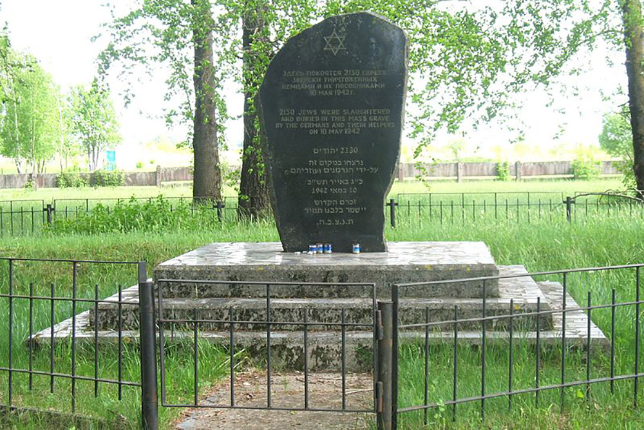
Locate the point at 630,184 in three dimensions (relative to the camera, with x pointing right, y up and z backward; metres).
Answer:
(7.34, 0.74, -19.34)

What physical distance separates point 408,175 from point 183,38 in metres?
31.0

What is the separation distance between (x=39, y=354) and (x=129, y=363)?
919mm

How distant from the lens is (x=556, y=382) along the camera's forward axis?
5520mm

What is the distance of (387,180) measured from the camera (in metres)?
8.09

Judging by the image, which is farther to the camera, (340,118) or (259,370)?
(340,118)

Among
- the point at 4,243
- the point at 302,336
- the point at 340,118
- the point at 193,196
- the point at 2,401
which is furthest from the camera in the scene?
the point at 193,196

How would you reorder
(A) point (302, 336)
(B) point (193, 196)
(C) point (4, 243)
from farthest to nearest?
(B) point (193, 196), (C) point (4, 243), (A) point (302, 336)

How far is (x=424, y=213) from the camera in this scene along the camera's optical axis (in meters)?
16.8

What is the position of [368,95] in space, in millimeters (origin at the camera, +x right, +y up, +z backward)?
(457, 1188, -8070)

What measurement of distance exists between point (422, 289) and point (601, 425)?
2.38 metres

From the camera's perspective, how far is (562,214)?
48.6 ft

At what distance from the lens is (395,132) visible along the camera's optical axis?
804 centimetres

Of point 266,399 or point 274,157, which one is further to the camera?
point 274,157

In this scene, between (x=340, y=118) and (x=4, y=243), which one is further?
(x=4, y=243)

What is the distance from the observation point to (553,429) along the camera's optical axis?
4.70 meters

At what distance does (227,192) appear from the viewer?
29.9 m

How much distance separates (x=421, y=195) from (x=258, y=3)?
39.3 ft

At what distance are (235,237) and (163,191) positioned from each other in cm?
2225

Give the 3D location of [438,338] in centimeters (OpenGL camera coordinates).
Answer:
(90, -95, -627)

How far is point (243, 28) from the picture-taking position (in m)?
14.4

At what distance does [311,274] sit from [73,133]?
6022 cm

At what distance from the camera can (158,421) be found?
4.86 meters
